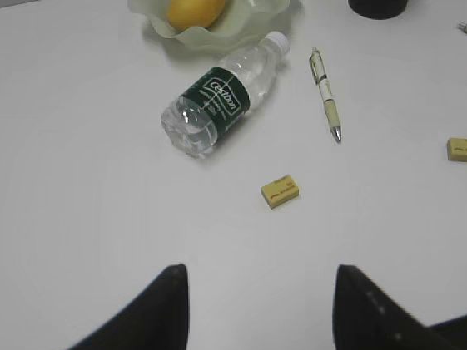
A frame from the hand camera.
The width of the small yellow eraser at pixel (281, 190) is 2.2 cm.
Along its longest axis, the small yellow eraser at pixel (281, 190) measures 3.3 cm.
